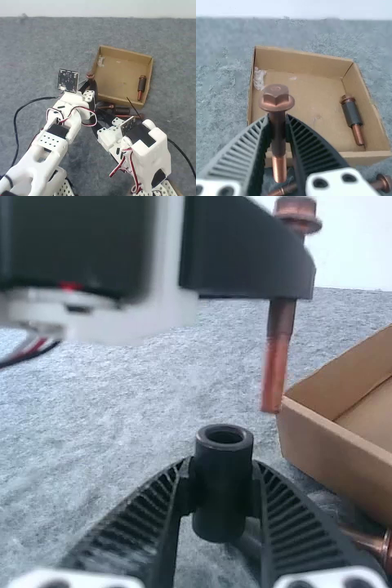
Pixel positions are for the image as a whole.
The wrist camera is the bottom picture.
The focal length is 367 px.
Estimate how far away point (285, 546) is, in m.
0.085
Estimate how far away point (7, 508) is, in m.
0.201
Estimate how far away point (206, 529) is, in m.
0.119
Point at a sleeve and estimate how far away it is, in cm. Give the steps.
Pixel: (223, 490)
Opposite edges: (220, 543), (222, 424)
Apparent span = sqrt((222 - 220)**2 + (543 - 424)**2) = 119 px
Actual span ~ 3.8 cm
Depth = focal length * actual span / apparent span = 367 * 3.8 / 119 = 11.7 cm
